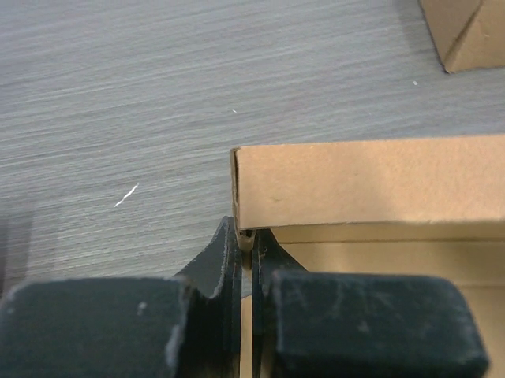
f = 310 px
(1) Which way is the cardboard at (467, 27) from the fingertips, left or right, and how far? (Unit: metres) No need to be exact. Answer in a sentence.
Solution: The arm's lateral step to align the jaws with the cardboard at (467, 27) is 0.16m right.
(2) Which way is the box at (407, 206) from the fingertips, left or right, and how far? (Unit: metres) No need to be exact. Answer in a sentence.
Solution: The arm's lateral step to align the jaws with the box at (407, 206) is 0.05m right.
(3) How far does the arm still need to advance before the fingertips are even with the cardboard at (467, 27)? (Unit: metres) No need to be exact. Answer in a sentence.
Solution: The fingertips would draw even with the cardboard at (467, 27) after a forward move of 0.15m.
